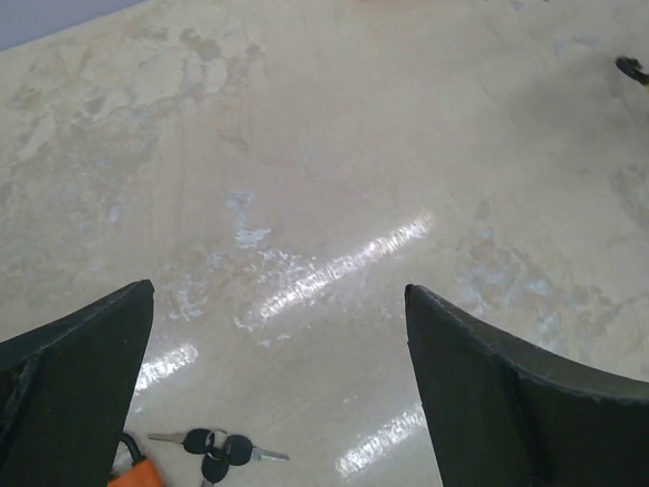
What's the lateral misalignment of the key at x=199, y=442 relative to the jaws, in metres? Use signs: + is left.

+0.072

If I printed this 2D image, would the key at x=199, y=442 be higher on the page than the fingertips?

no

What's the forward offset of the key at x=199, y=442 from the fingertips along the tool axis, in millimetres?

17

